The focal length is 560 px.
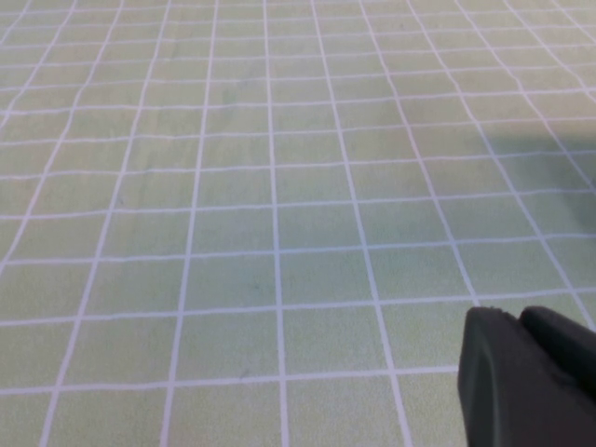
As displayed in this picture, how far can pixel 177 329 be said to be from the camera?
0.27m

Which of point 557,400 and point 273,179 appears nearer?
point 557,400

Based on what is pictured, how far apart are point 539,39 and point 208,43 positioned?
0.29 metres

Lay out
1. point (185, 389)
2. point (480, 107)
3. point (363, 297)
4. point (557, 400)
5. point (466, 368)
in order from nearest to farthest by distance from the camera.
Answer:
point (557, 400), point (466, 368), point (185, 389), point (363, 297), point (480, 107)

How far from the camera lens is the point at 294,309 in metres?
0.28

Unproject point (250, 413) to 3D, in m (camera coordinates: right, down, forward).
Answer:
(-0.018, 0.078, 0.240)

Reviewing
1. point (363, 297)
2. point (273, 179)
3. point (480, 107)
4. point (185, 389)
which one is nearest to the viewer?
point (185, 389)

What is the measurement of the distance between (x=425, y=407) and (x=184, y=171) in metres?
0.21

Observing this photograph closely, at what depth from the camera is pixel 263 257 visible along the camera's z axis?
30.7 cm

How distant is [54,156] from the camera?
384 mm

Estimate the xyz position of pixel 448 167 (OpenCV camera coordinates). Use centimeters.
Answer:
(9.8, -4.1, 36.0)

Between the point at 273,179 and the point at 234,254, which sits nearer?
the point at 234,254

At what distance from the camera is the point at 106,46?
0.51 meters

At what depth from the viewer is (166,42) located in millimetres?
509

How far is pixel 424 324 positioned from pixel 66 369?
0.17m

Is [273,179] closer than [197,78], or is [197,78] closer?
[273,179]

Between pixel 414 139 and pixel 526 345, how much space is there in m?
0.30

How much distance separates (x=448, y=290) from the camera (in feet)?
0.94

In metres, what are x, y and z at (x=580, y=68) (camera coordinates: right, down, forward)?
(0.226, -0.128, 0.447)

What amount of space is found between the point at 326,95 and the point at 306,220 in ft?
0.47

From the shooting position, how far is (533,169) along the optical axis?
0.35 m

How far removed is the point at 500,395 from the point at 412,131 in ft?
1.07

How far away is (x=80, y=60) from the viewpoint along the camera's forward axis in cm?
48.8
